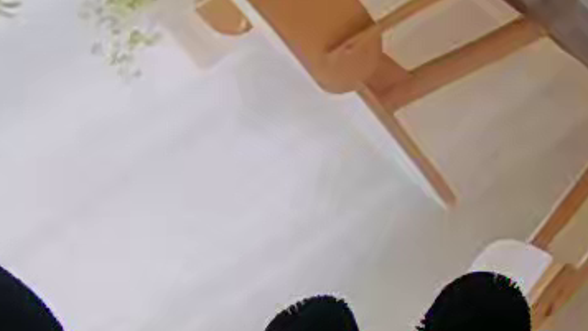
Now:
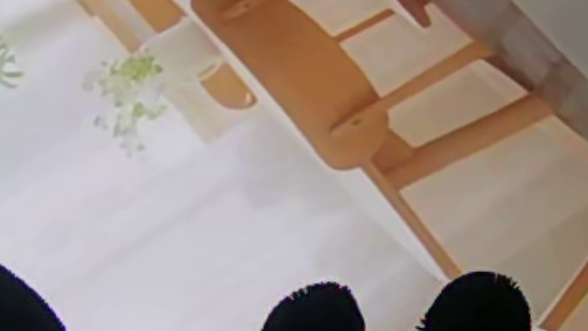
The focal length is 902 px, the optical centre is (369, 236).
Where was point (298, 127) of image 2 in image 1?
[293, 52]
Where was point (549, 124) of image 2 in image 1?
[541, 45]
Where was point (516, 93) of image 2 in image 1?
[509, 15]
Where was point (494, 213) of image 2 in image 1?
[488, 131]
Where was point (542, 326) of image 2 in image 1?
[533, 244]
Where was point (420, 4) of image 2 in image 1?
out of view
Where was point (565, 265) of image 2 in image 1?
[555, 184]
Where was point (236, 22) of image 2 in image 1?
out of view
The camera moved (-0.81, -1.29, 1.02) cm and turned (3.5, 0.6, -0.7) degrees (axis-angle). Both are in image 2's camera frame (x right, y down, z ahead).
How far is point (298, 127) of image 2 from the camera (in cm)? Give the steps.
Same point in image 1: (293, 52)
Lens distortion: small
With the camera's turn undone = (293, 52) rotated by (-3.5, -0.6, 0.7) degrees = (286, 108)
Shift in y = 108 - 127 = -19 px
Pixels from centre = 108 - 236 = -128 px
Depth = (focal length * move down - pixels from centre * move ahead) / shift = (902 * (-1.29) - (-128) * 1.02) / (-19) = (-1163.58 - (-130.56)) / (-19) = -1033.02 / (-19) = 54.4 cm
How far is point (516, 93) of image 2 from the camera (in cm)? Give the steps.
Same point in image 1: (509, 15)
Lens distortion: small
With the camera's turn undone = (509, 15) rotated by (-3.5, -0.6, 0.7) degrees = (500, 75)
Shift in y = 75 - 93 = -18 px
Pixels from centre = 75 - 236 = -161 px
Depth = (focal length * move down - pixels from centre * move ahead) / shift = (902 * (-1.29) - (-161) * 1.02) / (-18) = (-1163.58 - (-164.22)) / (-18) = -999.36 / (-18) = 55.5 cm
